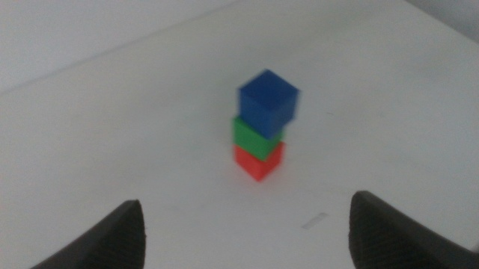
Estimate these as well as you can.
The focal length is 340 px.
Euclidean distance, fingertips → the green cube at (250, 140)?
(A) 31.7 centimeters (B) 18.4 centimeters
(A) 31.7 centimeters
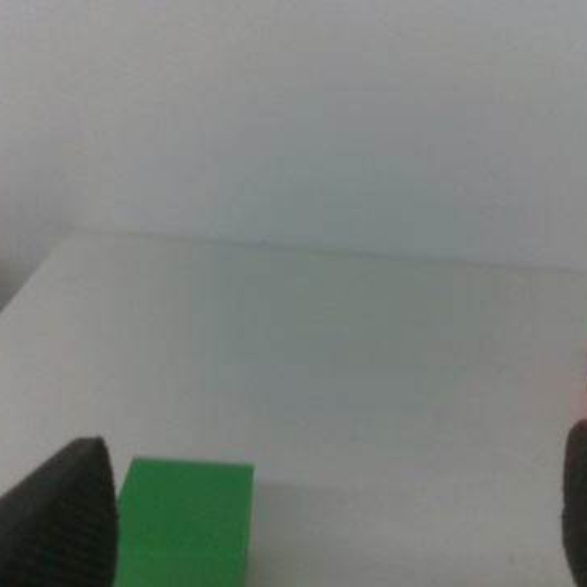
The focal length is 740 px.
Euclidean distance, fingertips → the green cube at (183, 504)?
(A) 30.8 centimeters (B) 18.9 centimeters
(B) 18.9 centimeters
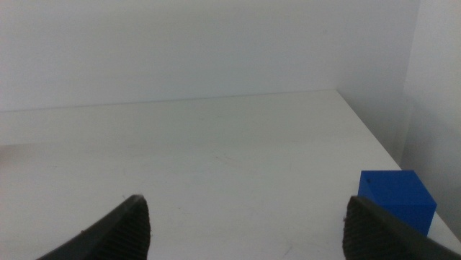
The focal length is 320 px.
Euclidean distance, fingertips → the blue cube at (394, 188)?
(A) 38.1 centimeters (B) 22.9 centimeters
(B) 22.9 centimeters
